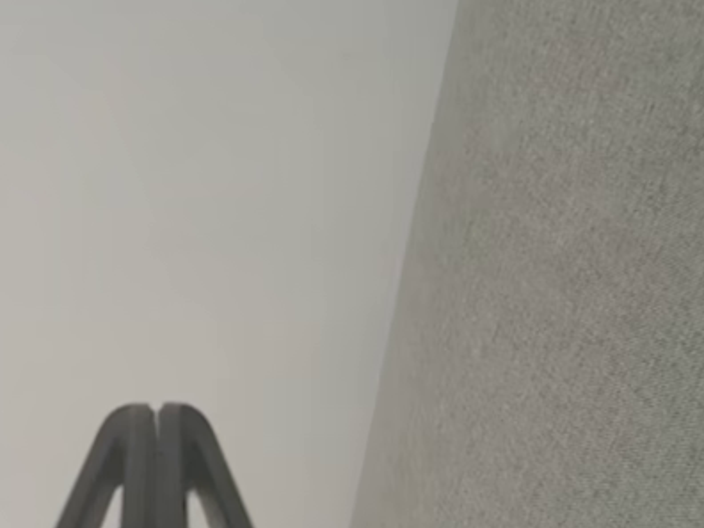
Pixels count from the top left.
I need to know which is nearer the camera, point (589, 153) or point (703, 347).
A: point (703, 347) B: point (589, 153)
A
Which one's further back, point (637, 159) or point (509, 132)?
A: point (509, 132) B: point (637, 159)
A
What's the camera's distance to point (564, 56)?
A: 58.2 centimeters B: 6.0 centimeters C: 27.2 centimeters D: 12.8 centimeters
C
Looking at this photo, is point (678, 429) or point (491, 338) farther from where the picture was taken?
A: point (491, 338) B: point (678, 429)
A
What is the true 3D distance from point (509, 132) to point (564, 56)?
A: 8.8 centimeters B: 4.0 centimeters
B
